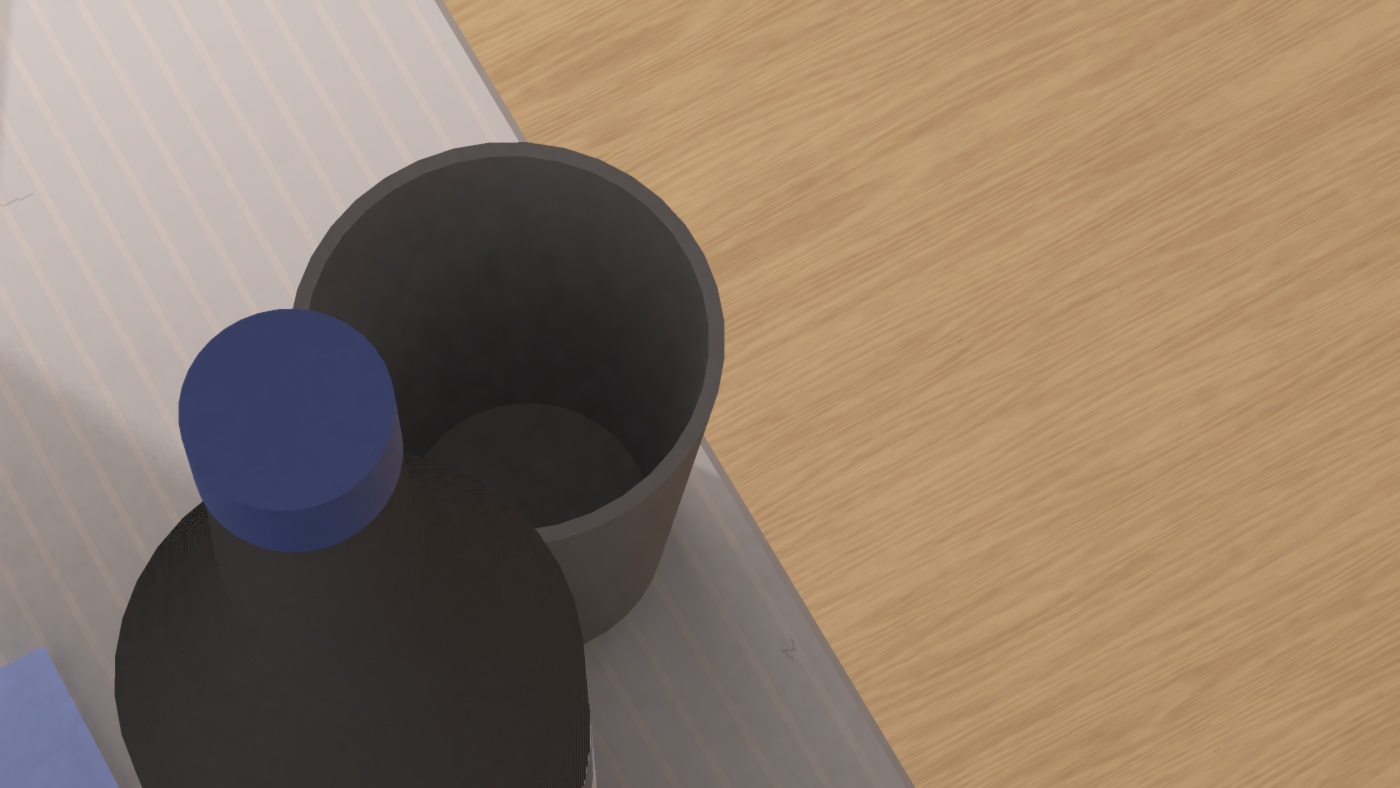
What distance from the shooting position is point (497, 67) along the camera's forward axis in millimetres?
2008

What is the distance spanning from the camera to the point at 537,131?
78.62 inches

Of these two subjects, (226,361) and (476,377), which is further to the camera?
(476,377)

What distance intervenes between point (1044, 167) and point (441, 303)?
1106 millimetres

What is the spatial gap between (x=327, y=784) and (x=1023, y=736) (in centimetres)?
120.9

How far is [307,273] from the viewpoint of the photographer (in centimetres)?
85.5

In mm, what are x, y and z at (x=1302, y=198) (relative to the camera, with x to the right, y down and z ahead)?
(262, -85, 1984)

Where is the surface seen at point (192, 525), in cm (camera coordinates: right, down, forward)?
(-8.1, 2.1, 72.7)

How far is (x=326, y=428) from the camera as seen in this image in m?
0.63

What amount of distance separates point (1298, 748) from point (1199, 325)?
19.2 cm

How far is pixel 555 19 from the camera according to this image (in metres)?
2.02

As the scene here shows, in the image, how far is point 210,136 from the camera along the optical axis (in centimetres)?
97.7

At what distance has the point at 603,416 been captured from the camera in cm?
94.4

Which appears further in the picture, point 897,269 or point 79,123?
point 897,269

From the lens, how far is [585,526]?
32.94 inches

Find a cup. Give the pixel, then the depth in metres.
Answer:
(539, 344), 0.927 metres

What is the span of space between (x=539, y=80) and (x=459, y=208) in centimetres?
113.3

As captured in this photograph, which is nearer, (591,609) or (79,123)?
(591,609)
